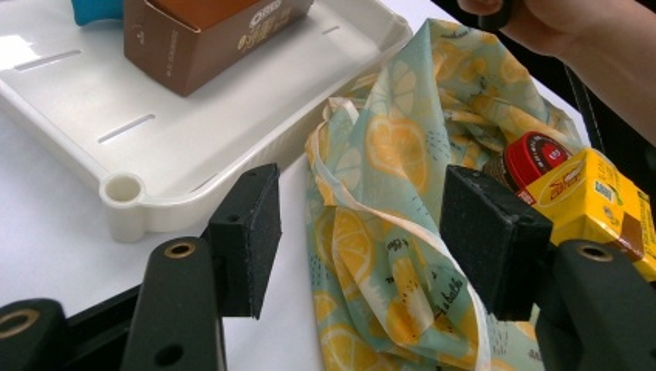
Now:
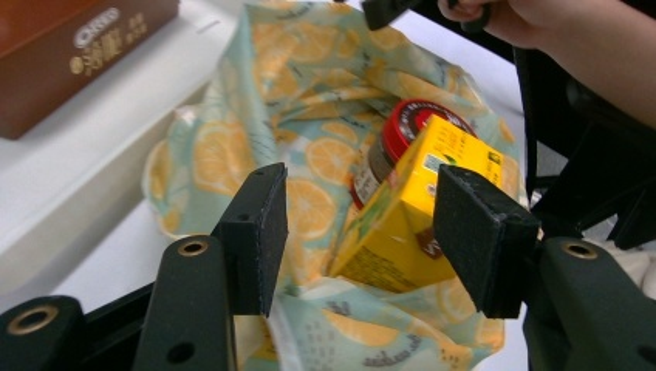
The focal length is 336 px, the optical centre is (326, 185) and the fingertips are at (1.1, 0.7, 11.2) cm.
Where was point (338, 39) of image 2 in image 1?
[463, 64]
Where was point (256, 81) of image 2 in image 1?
[435, 86]
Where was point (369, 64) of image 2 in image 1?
[483, 92]
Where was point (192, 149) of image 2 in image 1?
[366, 135]
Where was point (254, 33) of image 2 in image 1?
[431, 45]
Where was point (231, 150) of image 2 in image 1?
[393, 143]
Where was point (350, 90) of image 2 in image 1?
[459, 112]
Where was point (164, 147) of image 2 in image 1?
[324, 129]
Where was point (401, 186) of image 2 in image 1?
[570, 204]
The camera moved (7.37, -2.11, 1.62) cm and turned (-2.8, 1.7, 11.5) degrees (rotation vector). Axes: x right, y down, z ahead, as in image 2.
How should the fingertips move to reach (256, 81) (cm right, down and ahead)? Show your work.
Match in image 1: (435, 86)
Lens distortion: small
Without the rotation = (435, 86) rotated by (2.8, -1.7, -11.5) degrees = (402, 50)
Disparity in x = 402 − 256 = 146 px
Pixels from centre = 402 − 326 = 76 px
Depth = (focal length × move right − pixels from centre × move ahead) ÷ disparity = (336 × 7.37 − 76 × 1.62) ÷ 146 = (2476.32 − 123.12) ÷ 146 = 2353.2 ÷ 146 = 16.1 cm
Right of the camera = (x − centre x) × depth ÷ focal length = (256 − 326) × 16.1 ÷ 336 = -3.4 cm
Down from the camera = (y − centre y) × depth ÷ focal length = (81 − 185) × 16.1 ÷ 336 = -5.0 cm
Offset = (right, down, depth) − fingertips = (-3.4, -5.0, 16.1) − (1.1, 0.7, 11.2) = (-4.5, -5.7, 4.9) cm
Between the fingers? no
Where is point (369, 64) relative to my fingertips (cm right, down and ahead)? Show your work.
Match in image 1: (483, 92)
Lens distortion: small
Without the rotation = (483, 92) rotated by (2.8, -1.7, -11.5) degrees = (450, 47)
Disparity in x = 450 − 369 = 81 px
Pixels from centre = 450 − 326 = 124 px
Depth = (focal length × move right − pixels from centre × move ahead) ÷ disparity = (336 × 7.37 − 124 × 1.62) ÷ 81 = (2476.32 − 200.88) ÷ 81 = 2275.44 ÷ 81 = 28.1 cm
Right of the camera = (x − centre x) × depth ÷ focal length = (369 − 326) × 28.1 ÷ 336 = 3.6 cm
Down from the camera = (y − centre y) × depth ÷ focal length = (64 − 185) × 28.1 ÷ 336 = -10.1 cm
Offset = (right, down, depth) − fingertips = (3.6, -10.1, 28.1) − (1.1, 0.7, 11.2) = (2.5, -10.8, 16.9) cm
Between the fingers? no
